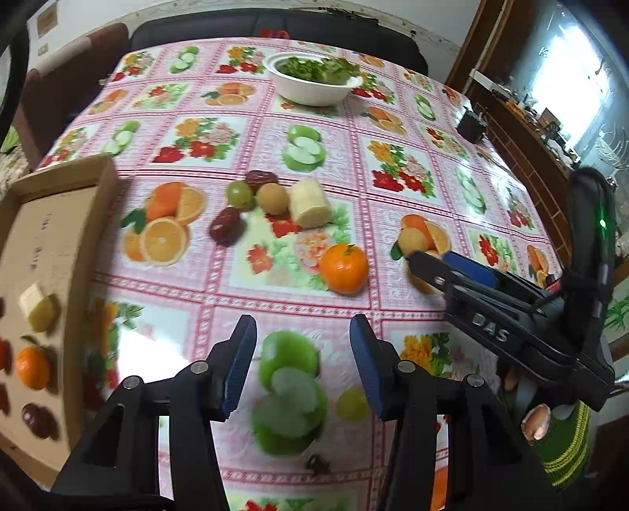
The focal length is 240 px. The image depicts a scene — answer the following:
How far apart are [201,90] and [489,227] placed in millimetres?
477

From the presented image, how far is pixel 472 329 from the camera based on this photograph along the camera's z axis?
9.7cm

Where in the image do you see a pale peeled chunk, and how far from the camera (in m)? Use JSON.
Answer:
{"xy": [309, 203], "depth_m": 0.184}

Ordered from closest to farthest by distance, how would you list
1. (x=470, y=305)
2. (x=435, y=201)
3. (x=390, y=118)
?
(x=470, y=305) < (x=435, y=201) < (x=390, y=118)

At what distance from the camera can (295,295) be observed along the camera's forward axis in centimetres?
17.4

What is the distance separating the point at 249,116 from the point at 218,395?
1.007 feet

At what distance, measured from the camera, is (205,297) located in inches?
6.35

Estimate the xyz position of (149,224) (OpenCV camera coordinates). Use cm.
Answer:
(-13.3, -2.9, 18.0)

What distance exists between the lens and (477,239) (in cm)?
23.9

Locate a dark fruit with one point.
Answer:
(36,418)

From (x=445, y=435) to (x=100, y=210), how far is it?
13.48 inches

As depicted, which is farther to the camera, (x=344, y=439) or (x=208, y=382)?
(x=344, y=439)

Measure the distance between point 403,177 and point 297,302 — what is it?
203 millimetres

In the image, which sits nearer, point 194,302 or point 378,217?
point 194,302

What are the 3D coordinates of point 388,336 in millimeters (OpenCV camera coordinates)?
(65, 59, 169)

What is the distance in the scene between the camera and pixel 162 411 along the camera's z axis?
62 millimetres

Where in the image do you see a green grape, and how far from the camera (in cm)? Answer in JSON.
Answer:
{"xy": [352, 403], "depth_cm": 14.0}

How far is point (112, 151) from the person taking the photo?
8.46 inches

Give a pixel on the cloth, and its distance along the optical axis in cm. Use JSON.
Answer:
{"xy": [244, 130], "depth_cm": 25.5}

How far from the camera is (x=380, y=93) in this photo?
1.223 feet

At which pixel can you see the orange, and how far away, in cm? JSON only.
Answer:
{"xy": [343, 268], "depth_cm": 16.0}

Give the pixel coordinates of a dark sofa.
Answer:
[220, 28]

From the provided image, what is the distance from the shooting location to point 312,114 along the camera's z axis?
11.57 inches
